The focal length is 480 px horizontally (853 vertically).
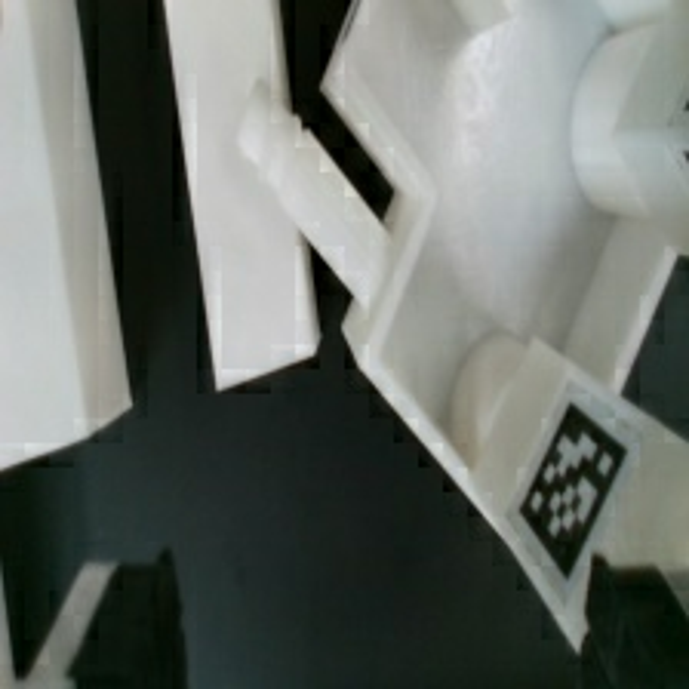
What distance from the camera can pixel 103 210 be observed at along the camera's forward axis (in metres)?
0.17

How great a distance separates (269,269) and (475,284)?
6.8cm

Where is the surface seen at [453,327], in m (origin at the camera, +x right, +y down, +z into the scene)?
(0.034, -0.002, 0.160)

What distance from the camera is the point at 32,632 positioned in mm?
183

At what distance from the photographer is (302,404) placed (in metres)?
0.18

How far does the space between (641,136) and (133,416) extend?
17.0cm

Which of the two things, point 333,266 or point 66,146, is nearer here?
point 333,266

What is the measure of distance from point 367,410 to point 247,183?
6.4 centimetres

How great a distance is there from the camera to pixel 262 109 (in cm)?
13.4

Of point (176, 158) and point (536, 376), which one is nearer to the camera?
point (536, 376)

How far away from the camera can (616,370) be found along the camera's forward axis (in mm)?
144

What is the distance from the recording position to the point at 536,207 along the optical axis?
165mm

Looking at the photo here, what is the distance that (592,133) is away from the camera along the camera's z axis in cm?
15.0

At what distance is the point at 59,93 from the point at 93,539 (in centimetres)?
9.0

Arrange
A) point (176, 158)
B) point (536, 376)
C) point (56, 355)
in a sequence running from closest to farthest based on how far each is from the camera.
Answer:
point (536, 376)
point (56, 355)
point (176, 158)

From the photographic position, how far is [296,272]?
0.486 feet

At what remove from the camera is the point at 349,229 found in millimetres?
134

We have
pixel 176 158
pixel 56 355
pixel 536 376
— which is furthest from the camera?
pixel 176 158

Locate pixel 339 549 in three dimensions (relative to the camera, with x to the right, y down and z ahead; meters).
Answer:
(-0.004, 0.044, 0.181)

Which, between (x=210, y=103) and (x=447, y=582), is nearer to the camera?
(x=210, y=103)

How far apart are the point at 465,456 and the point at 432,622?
0.06m

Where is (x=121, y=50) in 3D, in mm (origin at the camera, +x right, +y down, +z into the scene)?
(-81, -57, 173)

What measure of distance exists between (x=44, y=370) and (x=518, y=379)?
0.14 m
